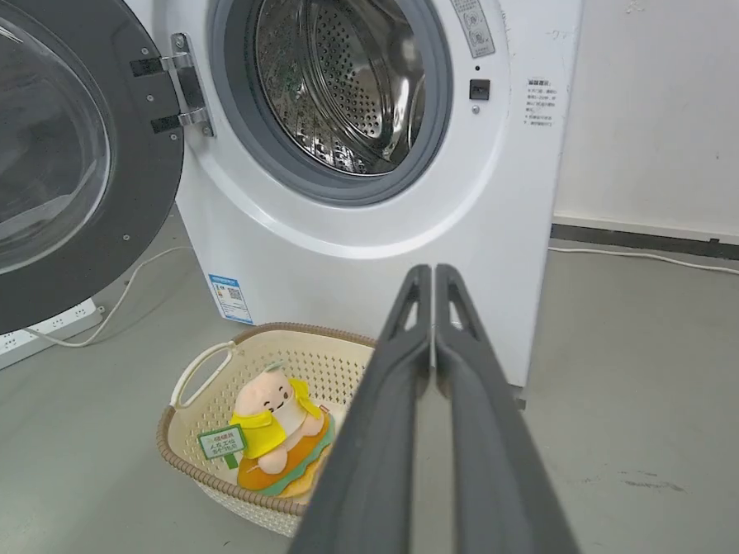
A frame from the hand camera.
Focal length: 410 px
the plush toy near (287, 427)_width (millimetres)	131
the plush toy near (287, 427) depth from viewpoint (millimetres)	516
